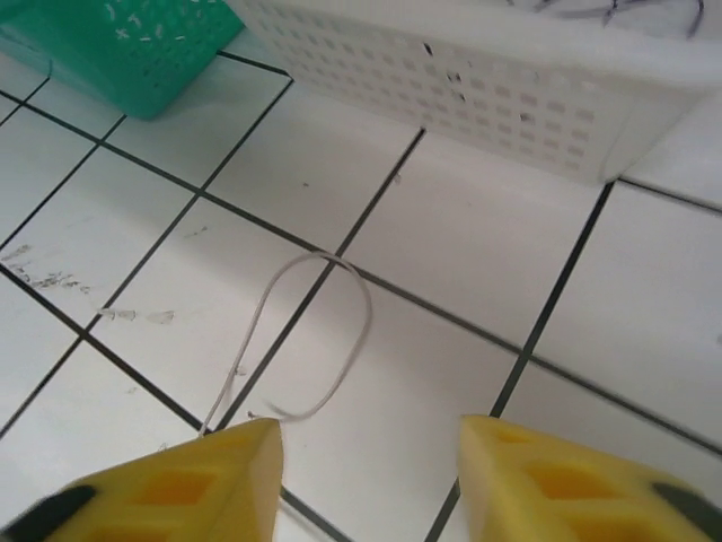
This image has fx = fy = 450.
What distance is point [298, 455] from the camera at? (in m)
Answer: Around 0.188 m.
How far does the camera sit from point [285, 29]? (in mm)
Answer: Depth: 210 mm.
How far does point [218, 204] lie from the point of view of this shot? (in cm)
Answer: It's roughly 25.6 cm from the lens.
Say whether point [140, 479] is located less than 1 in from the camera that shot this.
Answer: no
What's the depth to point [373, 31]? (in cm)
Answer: 17.1 cm or so.
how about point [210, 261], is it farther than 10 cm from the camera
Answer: yes
